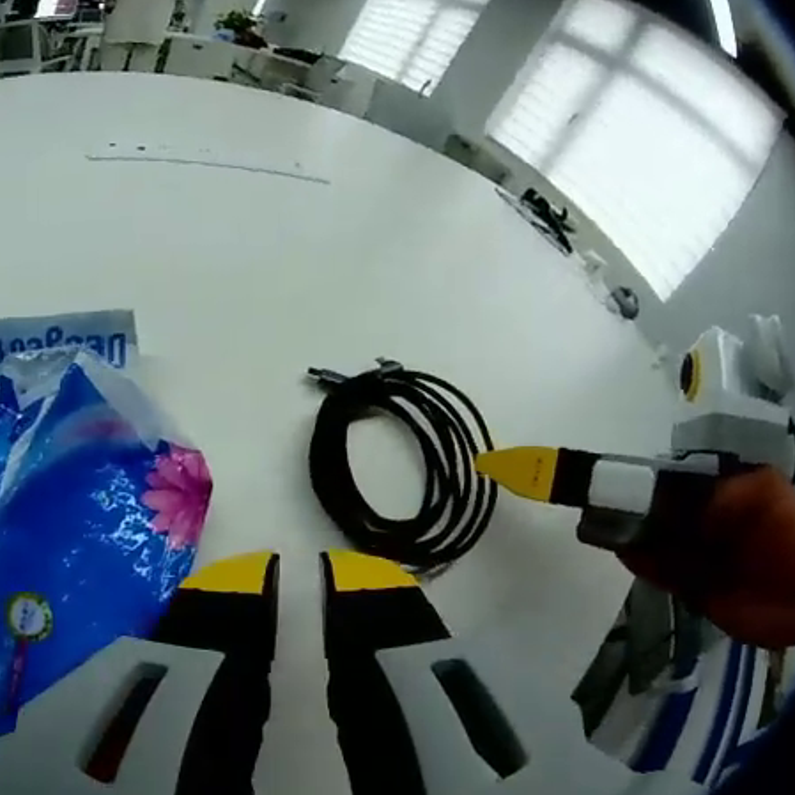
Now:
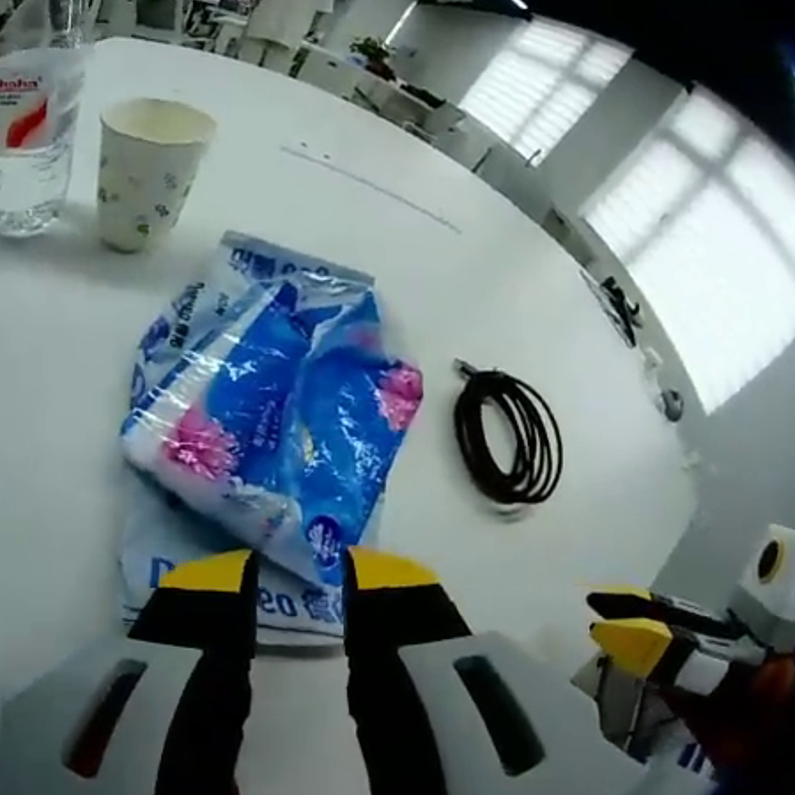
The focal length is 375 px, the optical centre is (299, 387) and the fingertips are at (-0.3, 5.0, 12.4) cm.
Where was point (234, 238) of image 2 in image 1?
out of view
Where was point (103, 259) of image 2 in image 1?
out of view
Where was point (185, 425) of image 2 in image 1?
out of view
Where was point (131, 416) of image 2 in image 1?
out of view
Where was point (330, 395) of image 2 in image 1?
[79, 518]
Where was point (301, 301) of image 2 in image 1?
[22, 395]
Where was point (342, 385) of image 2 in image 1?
[94, 497]
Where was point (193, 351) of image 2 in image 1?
out of view
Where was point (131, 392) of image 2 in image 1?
out of view
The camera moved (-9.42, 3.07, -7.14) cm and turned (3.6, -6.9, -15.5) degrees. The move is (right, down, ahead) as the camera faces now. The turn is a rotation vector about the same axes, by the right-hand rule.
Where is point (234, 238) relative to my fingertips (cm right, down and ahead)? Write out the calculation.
Match in image 1: out of view, so can't triangulate
Estimated depth ≈ 21.4 cm
Right of the camera ≈ -4.0 cm
Down from the camera ≈ -9.1 cm
From the fingertips = (right, down, depth) − fingertips = (-4.0, -9.1, 21.4) − (-0.3, 5.0, 12.4) = (-3.7, -14.1, 9.0) cm
If I closed now, would that point be between the fingertips? no
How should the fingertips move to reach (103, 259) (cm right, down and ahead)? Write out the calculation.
Match in image 1: out of view, so can't triangulate
Estimated depth ≈ 19.0 cm
Right of the camera ≈ -11.6 cm
Down from the camera ≈ -7.6 cm
From the fingertips = (right, down, depth) − fingertips = (-11.6, -7.6, 19.0) − (-0.3, 5.0, 12.4) = (-11.3, -12.6, 6.6) cm
If I closed now, would that point be between the fingertips? no
